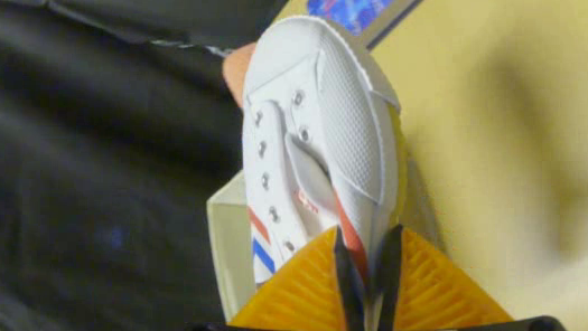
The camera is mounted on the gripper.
Measured from the camera, the spot at pixel (501, 221) is 27.6 cm away.
The real-world distance between the spot at pixel (491, 207) and the spot at pixel (439, 74) is approximately 17.0 cm.
The Euclidean distance from the spot at pixel (526, 303) to the spot at pixel (501, 221) measures 8.9 cm.
Depth comparison of the spot at pixel (465, 129) and the spot at pixel (521, 236): the farther is the spot at pixel (465, 129).
The real-world distance between the spot at pixel (509, 272) and the spot at pixel (465, 129) is approximately 16.0 cm.
From where the picture was taken, the spot at pixel (491, 207) is about 28.7 cm away.
For the spot at pixel (526, 303) versus the spot at pixel (439, 74), closer to the camera is the spot at pixel (526, 303).
